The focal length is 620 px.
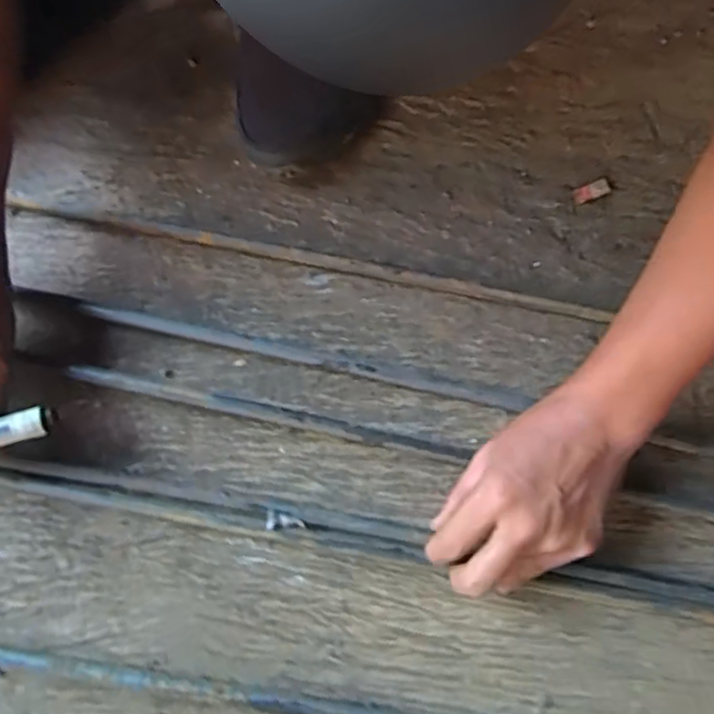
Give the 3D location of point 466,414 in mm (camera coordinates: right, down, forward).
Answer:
(77, 41, 439)

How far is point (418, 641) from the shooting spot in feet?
1.331

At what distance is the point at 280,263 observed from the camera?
0.463 m

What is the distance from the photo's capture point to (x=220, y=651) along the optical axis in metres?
0.400

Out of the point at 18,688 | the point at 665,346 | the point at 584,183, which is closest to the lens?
the point at 665,346

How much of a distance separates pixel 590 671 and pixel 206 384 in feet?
1.048

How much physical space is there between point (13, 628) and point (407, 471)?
0.273m

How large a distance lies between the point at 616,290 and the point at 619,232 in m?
0.044

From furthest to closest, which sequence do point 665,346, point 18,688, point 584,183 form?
point 584,183 → point 18,688 → point 665,346

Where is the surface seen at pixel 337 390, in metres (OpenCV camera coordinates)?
(-0.014, 0.024, 0.440)

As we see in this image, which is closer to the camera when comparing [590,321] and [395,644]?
[395,644]

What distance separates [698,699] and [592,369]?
9.13 inches

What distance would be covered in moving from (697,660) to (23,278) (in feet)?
1.720

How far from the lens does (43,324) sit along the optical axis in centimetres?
44.5

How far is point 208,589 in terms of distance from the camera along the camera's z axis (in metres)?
0.408

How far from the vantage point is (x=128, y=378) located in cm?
41.7

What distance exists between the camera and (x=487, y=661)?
0.404m

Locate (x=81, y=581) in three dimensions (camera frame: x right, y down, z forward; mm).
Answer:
(-180, 147, 408)

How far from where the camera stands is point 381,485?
1.396 ft

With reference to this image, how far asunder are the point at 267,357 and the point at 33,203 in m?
0.212

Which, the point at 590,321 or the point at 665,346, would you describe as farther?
the point at 590,321

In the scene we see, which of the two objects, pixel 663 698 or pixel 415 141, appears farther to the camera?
pixel 415 141

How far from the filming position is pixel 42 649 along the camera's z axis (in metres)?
0.391
